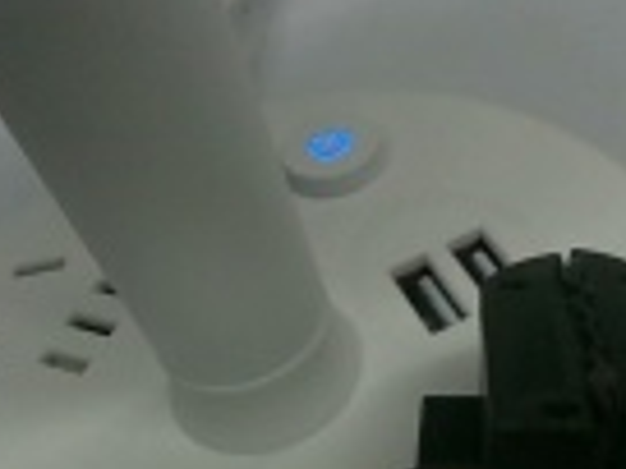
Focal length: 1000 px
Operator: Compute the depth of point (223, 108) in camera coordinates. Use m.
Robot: 0.093 meters
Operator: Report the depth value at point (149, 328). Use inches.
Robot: 4.4 inches
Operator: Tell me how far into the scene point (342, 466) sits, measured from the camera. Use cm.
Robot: 11.3 centimeters
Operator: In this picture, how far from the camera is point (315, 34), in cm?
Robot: 22.9 centimeters
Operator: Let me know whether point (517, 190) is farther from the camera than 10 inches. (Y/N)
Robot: N
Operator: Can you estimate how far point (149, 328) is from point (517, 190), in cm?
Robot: 5.5 centimeters
